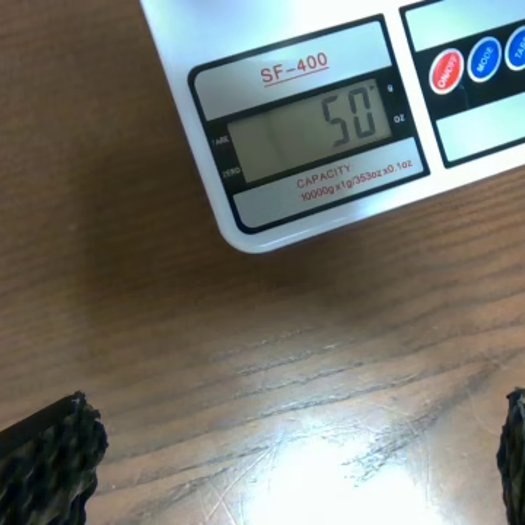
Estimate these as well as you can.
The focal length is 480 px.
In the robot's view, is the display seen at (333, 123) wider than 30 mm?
No
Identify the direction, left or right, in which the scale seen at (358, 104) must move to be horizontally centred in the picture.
Left
